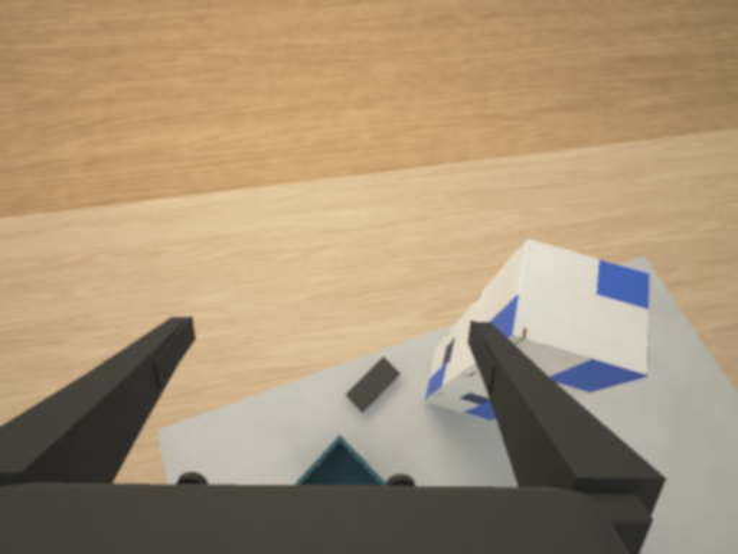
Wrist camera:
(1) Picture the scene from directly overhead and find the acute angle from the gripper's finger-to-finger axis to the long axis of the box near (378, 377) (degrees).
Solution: 45°
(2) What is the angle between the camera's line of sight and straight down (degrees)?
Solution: 24°
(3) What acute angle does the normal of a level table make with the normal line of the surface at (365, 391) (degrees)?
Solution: 0°
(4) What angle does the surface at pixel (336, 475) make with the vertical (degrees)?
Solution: 90°
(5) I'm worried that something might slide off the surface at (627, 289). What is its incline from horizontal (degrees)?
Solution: 0°
